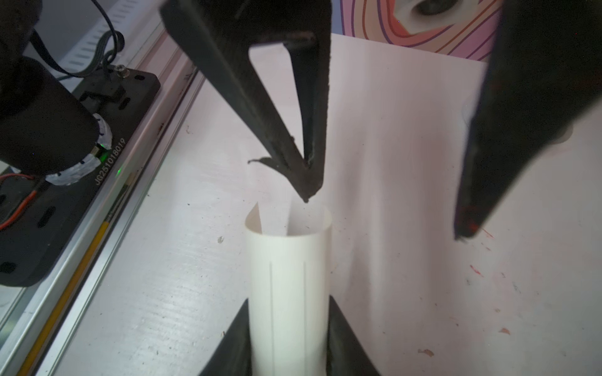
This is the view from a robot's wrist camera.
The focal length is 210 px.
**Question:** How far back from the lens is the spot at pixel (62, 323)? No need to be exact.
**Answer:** 14 centimeters

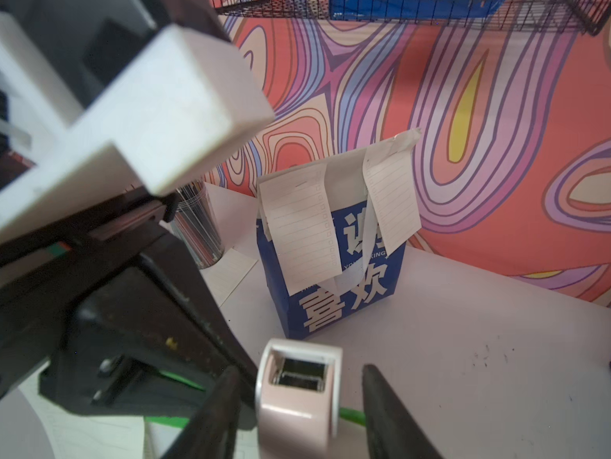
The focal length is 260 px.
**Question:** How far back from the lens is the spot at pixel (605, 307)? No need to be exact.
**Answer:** 45 centimeters

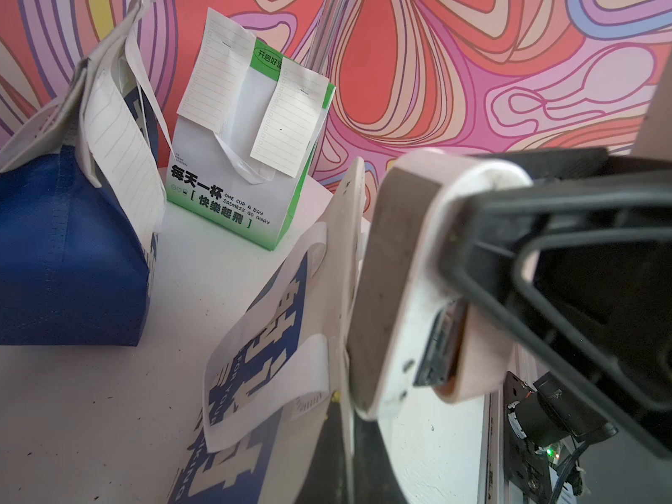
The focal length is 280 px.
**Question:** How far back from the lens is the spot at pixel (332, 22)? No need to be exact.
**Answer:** 68 centimeters

